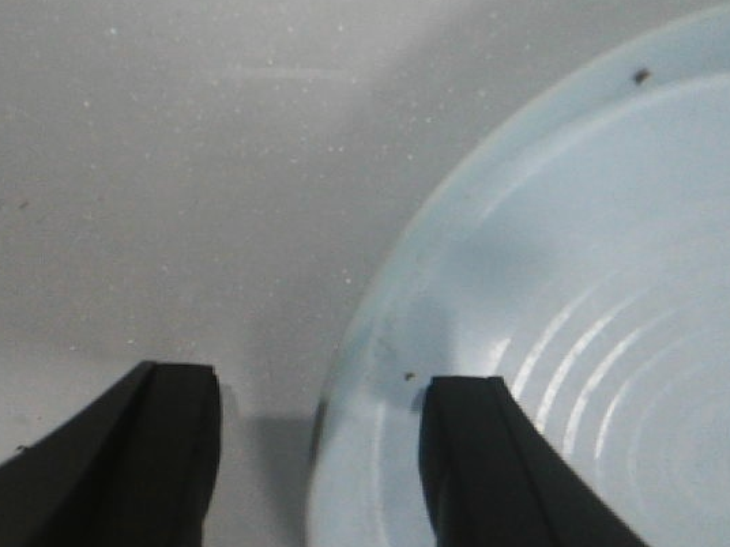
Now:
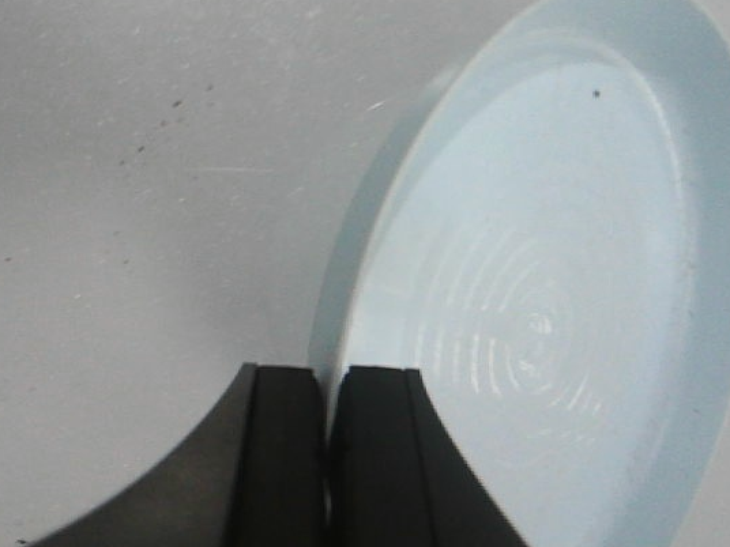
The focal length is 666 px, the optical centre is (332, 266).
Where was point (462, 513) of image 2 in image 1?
on the gripper
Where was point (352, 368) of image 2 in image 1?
on the gripper
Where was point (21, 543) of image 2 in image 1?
[10, 453]
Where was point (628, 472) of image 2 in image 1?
out of view
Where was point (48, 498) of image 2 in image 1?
[50, 387]
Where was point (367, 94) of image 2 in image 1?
out of view
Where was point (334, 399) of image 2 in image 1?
on the gripper
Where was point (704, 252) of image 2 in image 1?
out of view
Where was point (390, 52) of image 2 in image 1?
out of view
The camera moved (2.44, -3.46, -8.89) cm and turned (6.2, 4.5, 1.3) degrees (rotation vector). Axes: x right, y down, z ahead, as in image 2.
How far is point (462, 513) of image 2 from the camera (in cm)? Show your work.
Match in image 1: it moves with the camera, so can't triangulate
Estimated depth: about 8.0 cm
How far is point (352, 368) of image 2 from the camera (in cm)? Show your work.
Match in image 1: it moves with the camera, so can't triangulate
Estimated depth: about 11.7 cm
